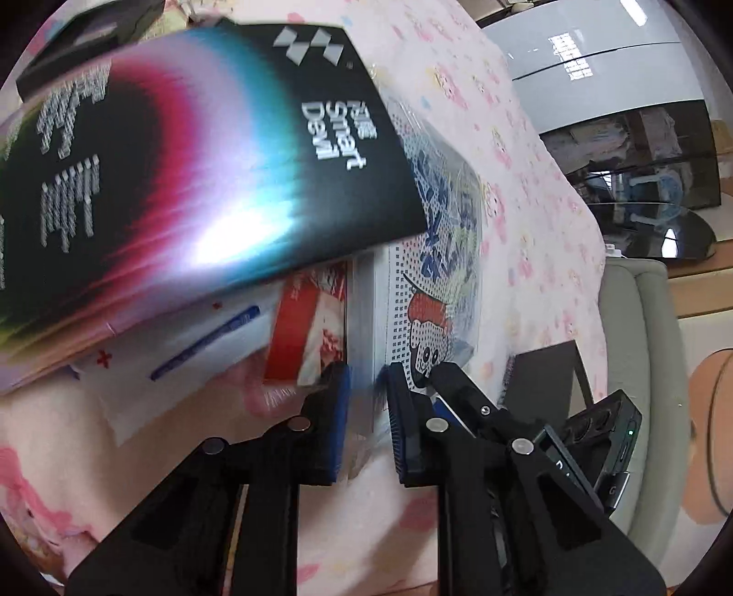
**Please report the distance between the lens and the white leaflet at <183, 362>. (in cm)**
approx. 9 centimeters

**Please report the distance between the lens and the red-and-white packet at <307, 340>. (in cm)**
approx. 12 centimeters

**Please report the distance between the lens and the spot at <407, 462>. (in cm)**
approx. 7 centimeters

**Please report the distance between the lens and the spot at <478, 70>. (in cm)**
approx. 42 centimeters

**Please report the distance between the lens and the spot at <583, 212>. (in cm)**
approx. 82 centimeters

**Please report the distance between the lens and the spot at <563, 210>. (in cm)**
approx. 79 centimeters

